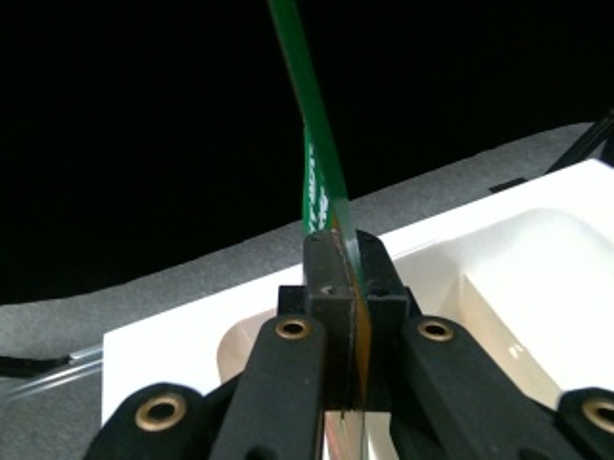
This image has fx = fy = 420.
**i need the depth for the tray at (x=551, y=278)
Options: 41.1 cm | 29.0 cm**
29.0 cm

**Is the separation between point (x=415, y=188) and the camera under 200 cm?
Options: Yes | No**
Yes

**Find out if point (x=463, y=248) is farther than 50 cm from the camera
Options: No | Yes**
No

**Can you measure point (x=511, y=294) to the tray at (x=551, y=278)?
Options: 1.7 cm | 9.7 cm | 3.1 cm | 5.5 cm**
3.1 cm

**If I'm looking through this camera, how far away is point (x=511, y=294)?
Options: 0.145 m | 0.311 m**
0.311 m

